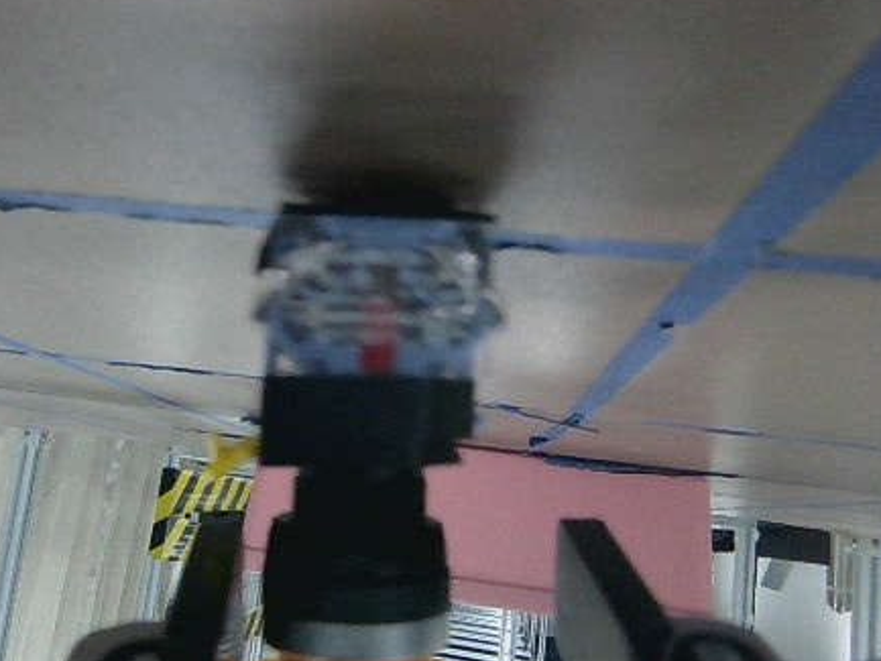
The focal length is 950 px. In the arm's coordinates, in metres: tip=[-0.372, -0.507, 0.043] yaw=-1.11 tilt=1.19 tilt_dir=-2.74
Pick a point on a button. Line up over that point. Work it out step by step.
Button: pixel (367, 448)
Spot straight below the gripper: (439, 236)
Error right in the picture ~ -0.009 m
Error up in the picture ~ 0.017 m, ignoring height (the point only appears below the landing spot because of the viewpoint)
Picture right, in the arm's axes = (cos(yaw), sin(yaw)) = (cos(-1.11), sin(-1.11)) = (0.445, -0.896)
Picture up, in the arm's axes = (-sin(yaw), cos(yaw)) = (0.896, 0.445)
Move = error right * picture right + error up * picture up = -0.009 * (0.445, -0.896) + 0.017 * (0.896, 0.445) = (0.011, 0.016) m
Target = tip + move = (-0.372, -0.507) + (0.011, 0.016) = (-0.361, -0.491) m
Length of the move = sqrt(0.011**2 + 0.016**2) = 0.019 m
Lined up before the move (within 0.02 m)? 0.019 < 0.02, so yes
